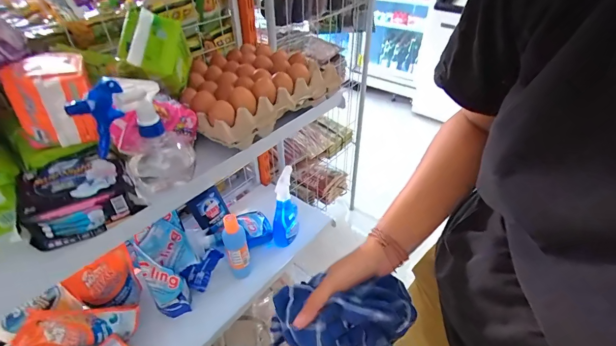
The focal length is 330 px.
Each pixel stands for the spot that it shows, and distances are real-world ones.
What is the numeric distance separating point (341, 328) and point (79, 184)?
348 mm

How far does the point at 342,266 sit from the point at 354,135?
103.9 centimetres

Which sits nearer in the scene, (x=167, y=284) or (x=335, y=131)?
(x=167, y=284)

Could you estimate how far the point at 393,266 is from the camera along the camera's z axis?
0.40 m

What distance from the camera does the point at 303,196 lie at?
1.37 metres

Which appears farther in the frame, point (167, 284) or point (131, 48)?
point (167, 284)

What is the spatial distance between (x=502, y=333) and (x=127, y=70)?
57.3 cm

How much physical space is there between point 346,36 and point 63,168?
0.97 m

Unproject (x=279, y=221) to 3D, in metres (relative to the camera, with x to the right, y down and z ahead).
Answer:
(-0.072, 0.125, 0.858)

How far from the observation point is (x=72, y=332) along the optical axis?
2.109 feet

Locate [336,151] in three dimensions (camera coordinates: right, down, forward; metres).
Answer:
(0.114, -0.085, 1.324)

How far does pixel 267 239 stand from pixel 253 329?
286 mm

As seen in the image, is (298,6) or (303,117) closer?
(303,117)

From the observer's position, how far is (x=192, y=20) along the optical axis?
693 mm

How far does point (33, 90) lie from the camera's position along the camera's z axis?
390mm

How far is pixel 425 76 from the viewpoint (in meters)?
2.13

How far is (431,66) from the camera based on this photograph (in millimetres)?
2099

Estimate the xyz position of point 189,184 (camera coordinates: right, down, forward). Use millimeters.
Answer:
(-173, 17, 486)

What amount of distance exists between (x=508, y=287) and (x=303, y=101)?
0.43 m

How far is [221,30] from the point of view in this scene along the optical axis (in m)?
0.77

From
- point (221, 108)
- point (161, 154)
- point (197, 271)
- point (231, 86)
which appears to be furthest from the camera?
point (197, 271)

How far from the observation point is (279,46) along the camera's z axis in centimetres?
85.8

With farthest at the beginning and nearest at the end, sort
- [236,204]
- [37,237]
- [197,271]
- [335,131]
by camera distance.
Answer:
1. [335,131]
2. [236,204]
3. [197,271]
4. [37,237]
